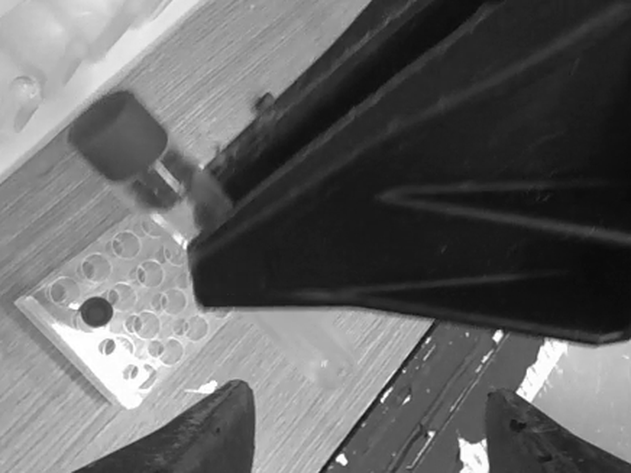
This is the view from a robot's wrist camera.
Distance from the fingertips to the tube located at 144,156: 3 inches.
